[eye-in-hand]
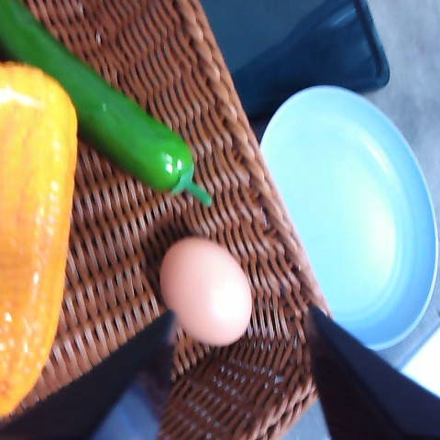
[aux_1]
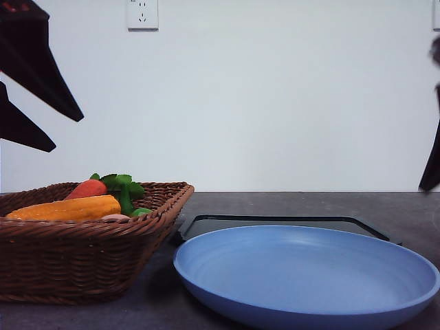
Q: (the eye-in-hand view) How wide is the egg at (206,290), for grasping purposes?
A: 4.3 cm
